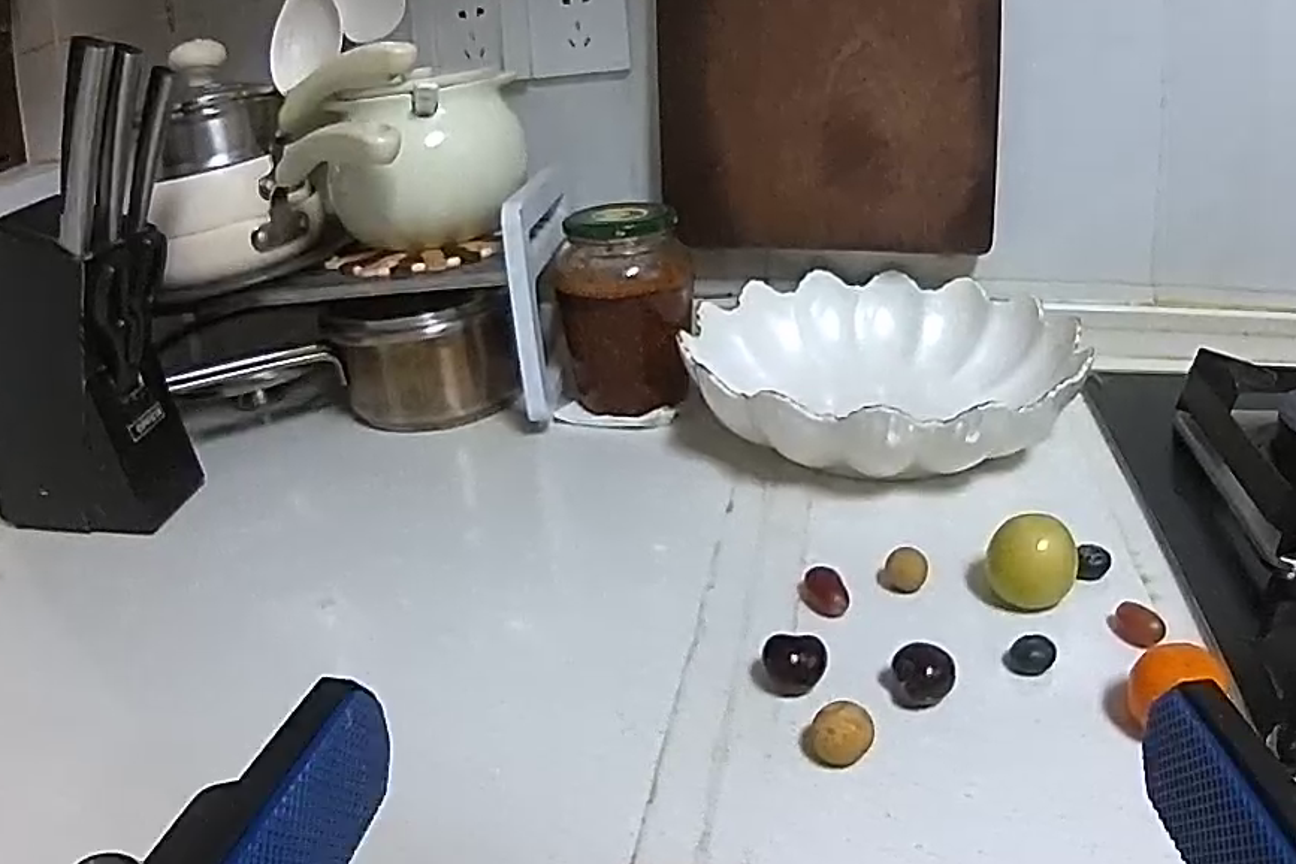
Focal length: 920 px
> Turn this picture upside down. Is the green round fruit at [1032, 561] then on the left or right of the jar?
Left.
> For a person facing the camera, which one is on their right, the green round fruit at [1032, 561] or the jar?
The jar.
> If the jar rested centered on top of the leaning wooden cutting board at [830, 23], would it hide the leaning wooden cutting board at [830, 23] from a camera looking straight down?
No.
> Compared with the leaning wooden cutting board at [830, 23], is the jar the object that calls for a narrower grip from the robot hand?
Yes.
> With y pointing up, when moving the mouse from the green round fruit at [1032, 561] to the jar, is the vertical offset positive or negative?
Positive.
> If this photo were rotated 90 degrees counterclockwise, would the empty white scalloped bowl at [885, 366] end up nearer the top or bottom?
Top.
